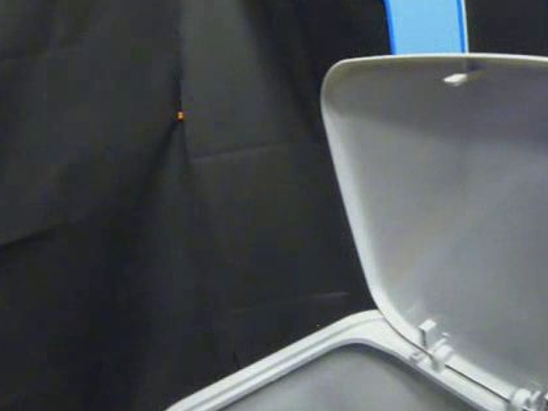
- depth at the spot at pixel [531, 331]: 155 mm.
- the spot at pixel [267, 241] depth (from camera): 818 mm.
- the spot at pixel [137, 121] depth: 795 mm.
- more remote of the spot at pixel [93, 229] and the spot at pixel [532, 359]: The spot at pixel [93, 229].
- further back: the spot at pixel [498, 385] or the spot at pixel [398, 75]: The spot at pixel [498, 385].
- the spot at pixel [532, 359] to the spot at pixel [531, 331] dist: 22 mm.
